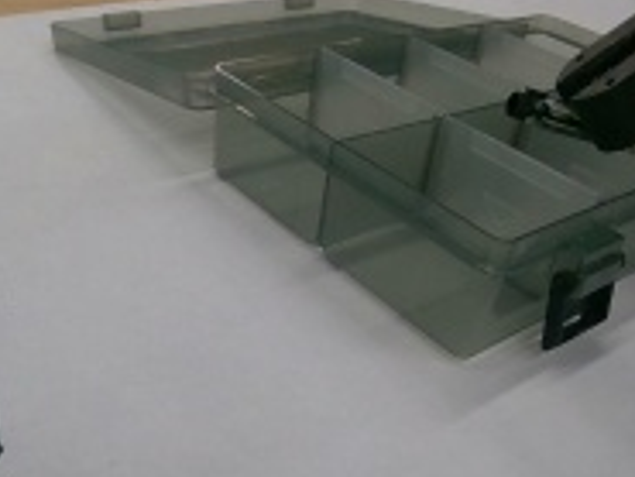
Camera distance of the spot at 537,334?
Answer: 23 cm.
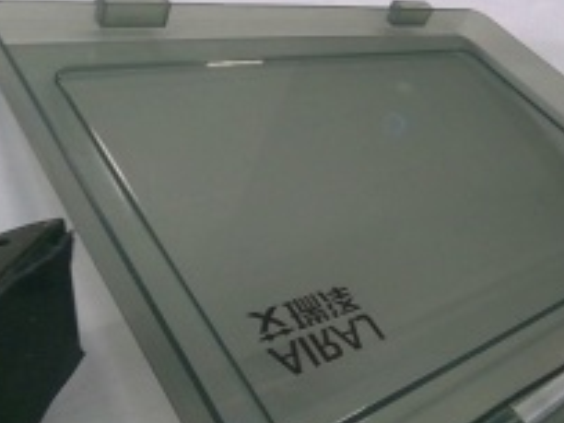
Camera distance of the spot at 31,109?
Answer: 13 cm.
